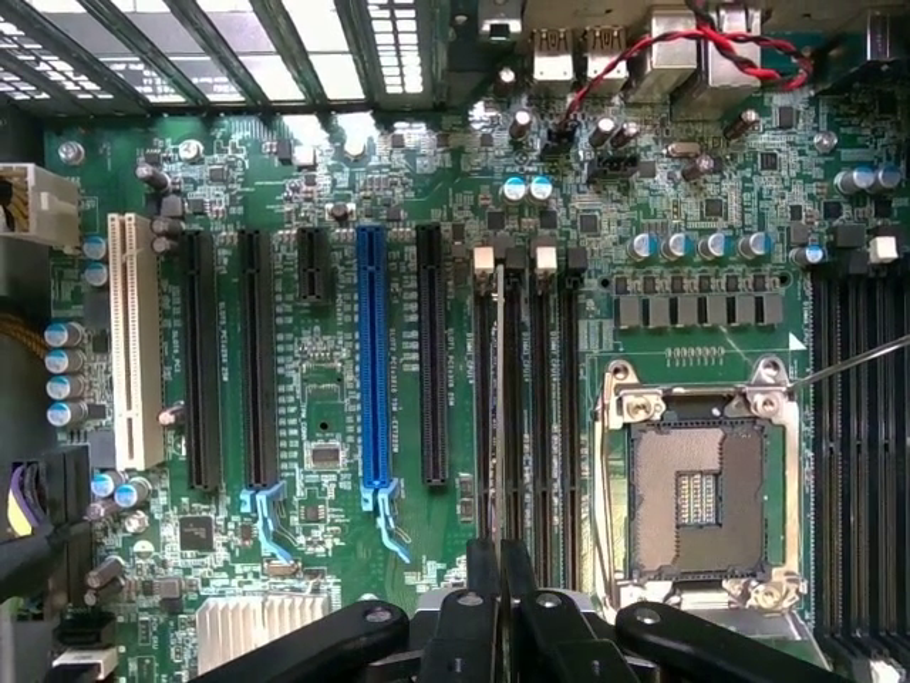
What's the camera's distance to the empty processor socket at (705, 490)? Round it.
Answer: 20 centimeters
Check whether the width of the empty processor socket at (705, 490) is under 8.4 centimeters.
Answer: Yes
